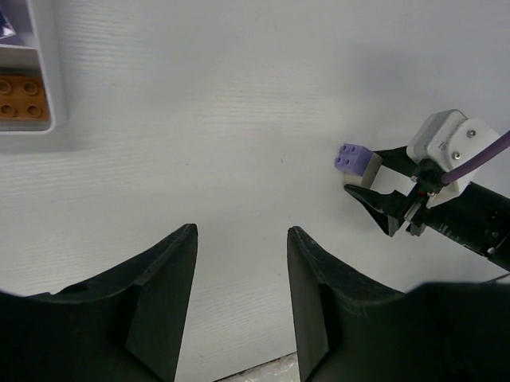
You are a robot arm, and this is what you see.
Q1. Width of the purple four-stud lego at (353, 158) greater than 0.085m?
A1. No

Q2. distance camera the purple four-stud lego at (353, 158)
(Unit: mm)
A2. 355mm from the camera.

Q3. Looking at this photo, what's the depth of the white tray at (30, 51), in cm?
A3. It's 17.3cm away.

